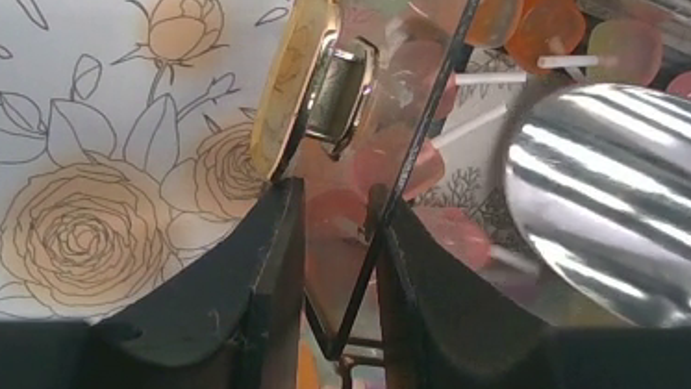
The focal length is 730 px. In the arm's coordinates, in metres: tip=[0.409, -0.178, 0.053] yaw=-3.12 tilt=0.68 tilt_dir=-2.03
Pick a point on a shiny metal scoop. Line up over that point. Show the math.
Shiny metal scoop: at (680, 215)
Spot straight below the gripper: (336, 198)
Gap right in the image ≈ 0.093 m
Gap up in the image ≈ -0.017 m
Image right, in the arm's axes = (cos(yaw), sin(yaw)) = (cos(-3.12), sin(-3.12)) = (-1.000, -0.022)
Image up, in the arm's axes = (-sin(yaw), cos(yaw)) = (0.022, -1.000)
Move = gap right · image right + gap up · image up = 0.093 · (-1.000, -0.022) + (-0.017) · (0.022, -1.000) = (-0.093, 0.015) m
Goal = tip + move = (0.409, -0.178) + (-0.093, 0.015) = (0.316, -0.163) m
Length of the move = √((-0.093)² + 0.015²) = 0.094 m
Lined up before the move (within 0.02 m)? 0.094 ≥ 0.02, so no
